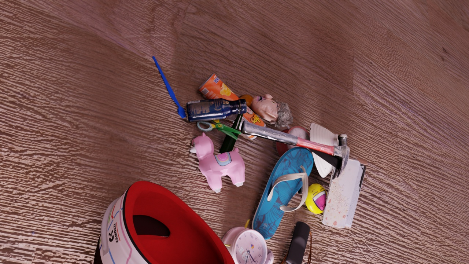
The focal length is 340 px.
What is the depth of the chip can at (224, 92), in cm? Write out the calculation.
Edge pixels: (211, 74), (265, 126)
Actual span across the line of sight ≈ 21.2 cm
Apparent span = √((265 − 211)² + (126 − 74)²) = 75 px
Distance from the camera = focal length × actual span / apparent span = 340 × 21.2 / 75 = 96.1 cm
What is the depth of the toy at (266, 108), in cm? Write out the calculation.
Edge pixels: (242, 95), (292, 122)
Actual span across the line of sight ≈ 17.2 cm
Apparent span = √((292 − 242)² + (122 − 95)²) = 57 px
Distance from the camera = focal length × actual span / apparent span = 340 × 17.2 / 57 = 102.6 cm
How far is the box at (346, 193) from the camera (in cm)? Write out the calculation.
Edge pixels: (352, 158), (335, 227)
Actual span across the line of sight ≈ 22.0 cm
Apparent span = √((352 − 335)² + (227 − 158)²) = 71 px
Distance from the camera = focal length × actual span / apparent span = 340 × 22.0 / 71 = 105.4 cm
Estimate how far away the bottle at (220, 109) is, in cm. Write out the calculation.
Edge pixels: (187, 112), (247, 106)
Actual span across the line of sight ≈ 16.0 cm
Apparent span = √((247 − 187)² + (112 − 106)²) = 60 px
Distance from the camera = focal length × actual span / apparent span = 340 × 16.0 / 60 = 90.7 cm
